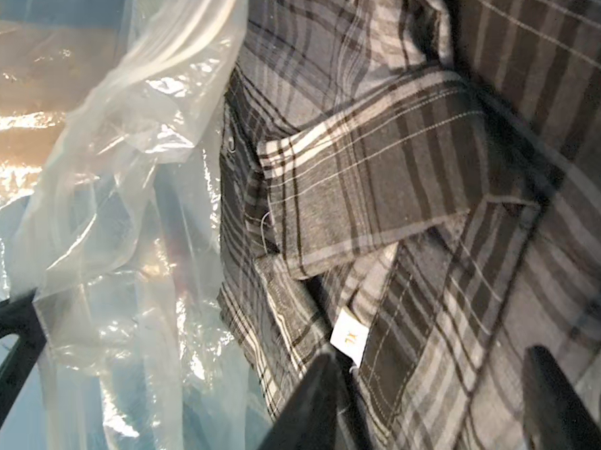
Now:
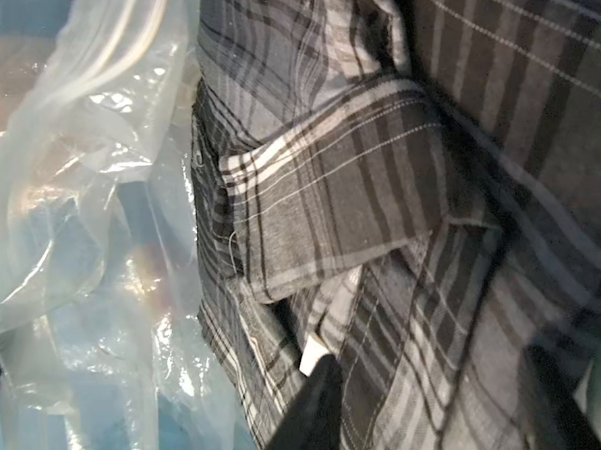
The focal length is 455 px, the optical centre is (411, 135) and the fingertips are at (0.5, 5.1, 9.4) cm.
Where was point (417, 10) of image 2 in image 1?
[463, 8]
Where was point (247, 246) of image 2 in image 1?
[283, 226]
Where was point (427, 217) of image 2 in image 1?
[467, 196]
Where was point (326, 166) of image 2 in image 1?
[369, 150]
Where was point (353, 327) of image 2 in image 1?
[385, 301]
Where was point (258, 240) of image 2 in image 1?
[294, 220]
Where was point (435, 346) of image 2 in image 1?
[470, 314]
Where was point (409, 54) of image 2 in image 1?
[453, 48]
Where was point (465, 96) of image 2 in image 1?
[506, 87]
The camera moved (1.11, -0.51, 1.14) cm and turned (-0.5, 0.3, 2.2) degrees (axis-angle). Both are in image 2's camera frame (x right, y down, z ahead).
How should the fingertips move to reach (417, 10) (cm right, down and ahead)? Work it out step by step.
Same point in image 1: (463, 8)
Lens distortion: small
Without the rotation = (463, 8) rotated by (0.5, -0.3, -2.2) degrees = (456, 2)
Parallax in x = 456 − 417 = 39 px
Pixels from centre = 456 − 411 = 45 px
Depth = (focal length × move right − pixels from centre × move ahead) ÷ parallax = (455 × 1.11 − 45 × 1.14) ÷ 39 = (505.05 − 51.3) ÷ 39 = 453.75 ÷ 39 = 11.6 cm
Right of the camera ≈ 0.1 cm
Down from the camera ≈ -3.0 cm
Offset = (right, down, depth) − fingertips = (0.1, -3.0, 11.6) − (0.5, 5.1, 9.4) = (-0.4, -8.1, 2.2) cm
Would the fingertips close on that exact spot? no
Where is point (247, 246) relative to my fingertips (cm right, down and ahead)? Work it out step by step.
Same point in image 1: (283, 226)
Lens distortion: small
Without the rotation = (283, 226) rotated by (0.5, -0.3, -2.2) degrees = (284, 227)
Parallax in x = 284 − 247 = 37 px
Pixels from centre = 284 − 411 = -127 px
Depth = (focal length × move right − pixels from centre × move ahead) ÷ parallax = (455 × 1.11 − (-127) × 1.14) ÷ 37 = (505.05 − (-144.78)) ÷ 37 = 649.83 ÷ 37 = 17.6 cm
Right of the camera ≈ -6.4 cm
Down from the camera ≈ 4.0 cm
Offset = (right, down, depth) − fingertips = (-6.4, 4.0, 17.6) − (0.5, 5.1, 9.4) = (-6.9, -1.1, 8.2) cm
Would the fingertips close on that exact spot? no
